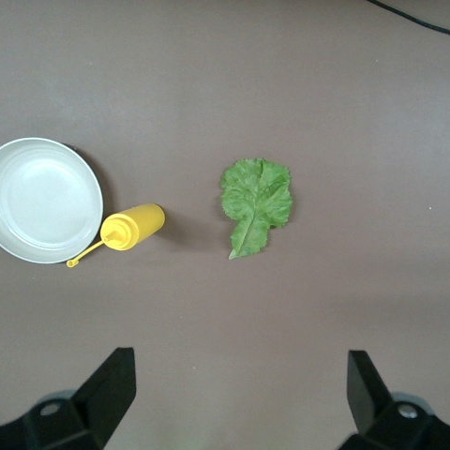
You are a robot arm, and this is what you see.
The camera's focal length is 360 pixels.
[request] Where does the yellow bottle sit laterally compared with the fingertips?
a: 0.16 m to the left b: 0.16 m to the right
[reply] a
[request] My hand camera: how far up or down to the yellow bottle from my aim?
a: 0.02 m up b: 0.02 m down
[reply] a
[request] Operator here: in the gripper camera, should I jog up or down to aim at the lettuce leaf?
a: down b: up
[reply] b
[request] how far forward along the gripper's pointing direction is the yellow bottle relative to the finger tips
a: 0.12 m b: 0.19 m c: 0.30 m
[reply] c
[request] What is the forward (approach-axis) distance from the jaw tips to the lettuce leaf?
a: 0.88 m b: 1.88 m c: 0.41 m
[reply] c
